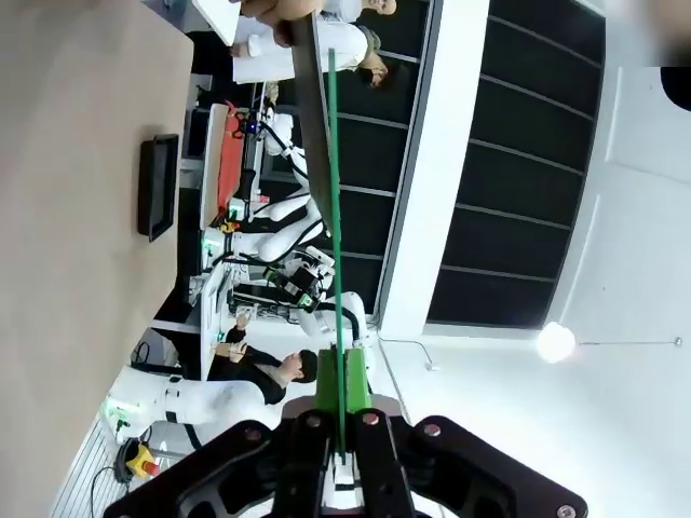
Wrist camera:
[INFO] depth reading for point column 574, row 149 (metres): 4.69
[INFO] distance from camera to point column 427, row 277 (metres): 5.02
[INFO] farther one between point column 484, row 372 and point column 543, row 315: point column 543, row 315
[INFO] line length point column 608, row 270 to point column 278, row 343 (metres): 4.44
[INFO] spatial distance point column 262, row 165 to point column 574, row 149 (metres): 4.26
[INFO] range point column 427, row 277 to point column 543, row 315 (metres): 2.34
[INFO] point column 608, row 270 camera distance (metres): 4.42
